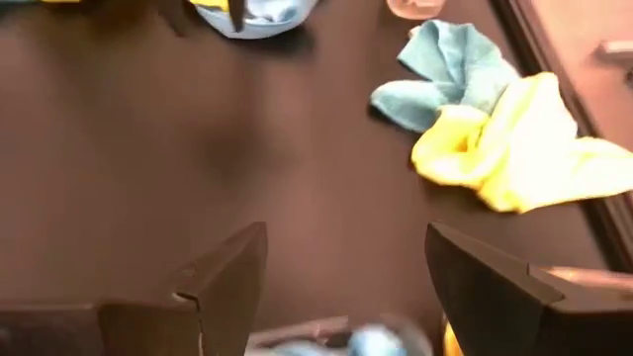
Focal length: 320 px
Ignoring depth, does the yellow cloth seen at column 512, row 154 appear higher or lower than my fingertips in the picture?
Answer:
In the picture, the yellow cloth seen at column 512, row 154 appears higher than the fingertips.
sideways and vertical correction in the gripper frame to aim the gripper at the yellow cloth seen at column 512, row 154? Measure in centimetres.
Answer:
To center the yellow cloth seen at column 512, row 154 on the tool axis, the gripper moves 18.2 centimetres right and 3.2 centimetres down.
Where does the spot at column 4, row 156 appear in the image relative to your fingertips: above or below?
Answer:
In the image, the spot at column 4, row 156 is above the fingertips.
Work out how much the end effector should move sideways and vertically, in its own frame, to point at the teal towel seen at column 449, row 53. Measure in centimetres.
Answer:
To center the teal towel seen at column 449, row 53 on the tool axis, the gripper moves 15.8 centimetres right and 6.3 centimetres up.
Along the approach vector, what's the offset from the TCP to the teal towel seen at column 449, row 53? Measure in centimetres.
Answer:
The approach depth from the fingertips to the teal towel seen at column 449, row 53 is about 34.6 centimetres.
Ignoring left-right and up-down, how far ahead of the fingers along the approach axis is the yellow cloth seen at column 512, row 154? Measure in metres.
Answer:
Projected onto the approach axis, the distance from the fingertips to the yellow cloth seen at column 512, row 154 comes to 0.209 metres.
